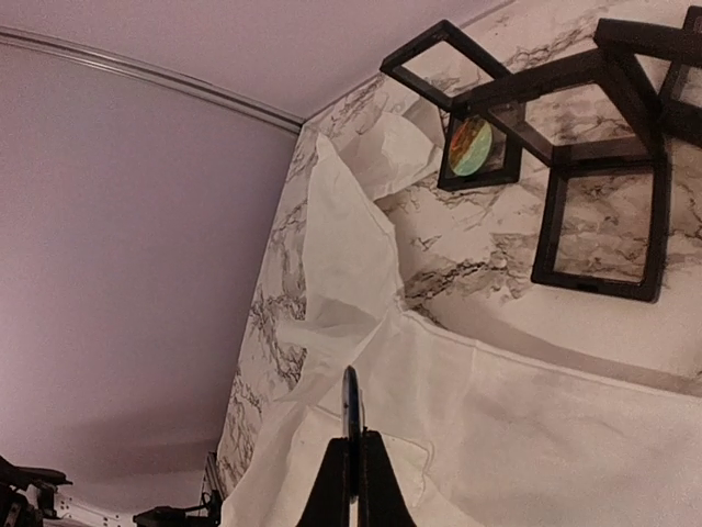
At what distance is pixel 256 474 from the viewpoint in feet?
0.840

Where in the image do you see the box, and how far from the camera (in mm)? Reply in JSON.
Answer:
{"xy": [603, 236], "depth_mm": 156}

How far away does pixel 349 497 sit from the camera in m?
0.065

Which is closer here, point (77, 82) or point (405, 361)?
point (405, 361)

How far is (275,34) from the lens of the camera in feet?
1.458

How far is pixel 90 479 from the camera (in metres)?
0.598

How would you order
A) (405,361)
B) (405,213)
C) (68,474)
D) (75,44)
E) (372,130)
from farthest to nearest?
(68,474)
(75,44)
(372,130)
(405,213)
(405,361)

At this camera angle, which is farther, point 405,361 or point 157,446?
point 157,446

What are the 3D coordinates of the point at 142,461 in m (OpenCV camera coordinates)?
(-0.429, 0.430, 0.654)

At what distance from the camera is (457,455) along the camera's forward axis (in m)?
0.178

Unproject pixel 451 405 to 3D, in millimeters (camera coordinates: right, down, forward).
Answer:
(60, 80, 193)

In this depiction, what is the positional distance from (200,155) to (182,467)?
66.0cm

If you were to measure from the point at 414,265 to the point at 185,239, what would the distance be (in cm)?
53.0

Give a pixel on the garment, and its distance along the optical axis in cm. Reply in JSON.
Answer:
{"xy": [494, 417], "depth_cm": 17.4}

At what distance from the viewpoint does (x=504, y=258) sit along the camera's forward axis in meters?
0.214

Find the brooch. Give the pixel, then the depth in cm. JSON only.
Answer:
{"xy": [351, 408], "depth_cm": 9.6}

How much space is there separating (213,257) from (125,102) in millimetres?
357

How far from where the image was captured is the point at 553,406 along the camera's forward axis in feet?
0.499

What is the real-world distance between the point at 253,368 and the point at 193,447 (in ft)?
1.048

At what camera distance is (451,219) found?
0.869 ft
